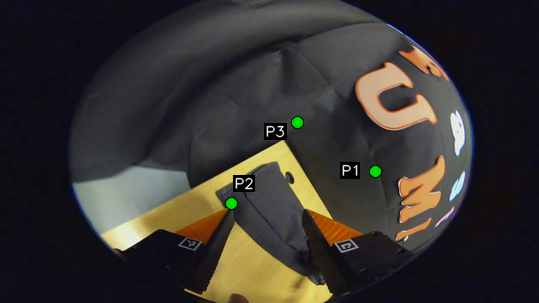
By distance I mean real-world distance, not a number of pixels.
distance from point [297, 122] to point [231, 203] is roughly 49 centimetres
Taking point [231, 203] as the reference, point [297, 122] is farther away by 33 centimetres.
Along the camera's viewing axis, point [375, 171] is 45 centimetres out.
